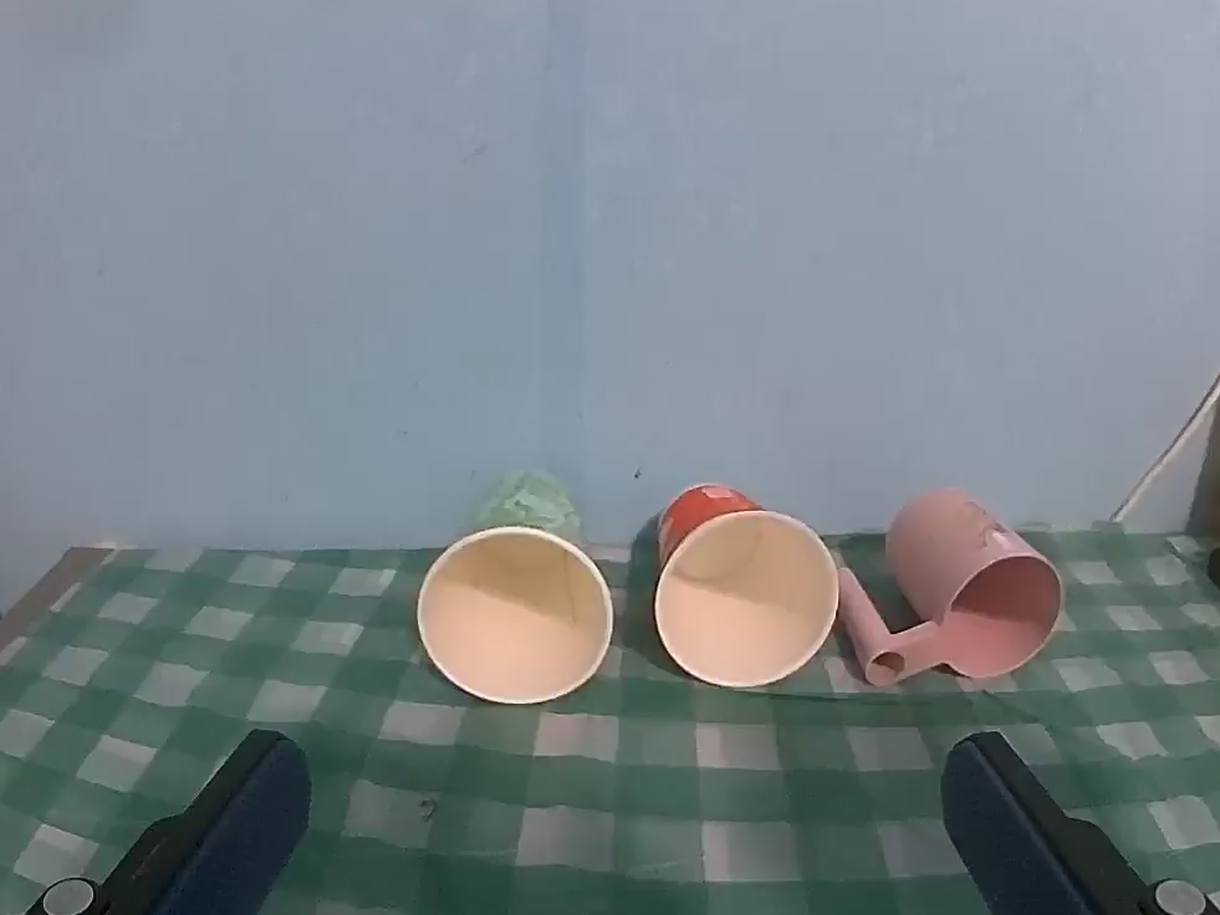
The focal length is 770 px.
**After an up-down flip of the picture, where would the mug at 954,568 sit relative to the orange paper cup at 748,592: right or left?**
Right.

**Interpolating halfway from the orange paper cup at 748,592 toward the mug at 954,568, is the new point to the left or right of where you started?**
Right.

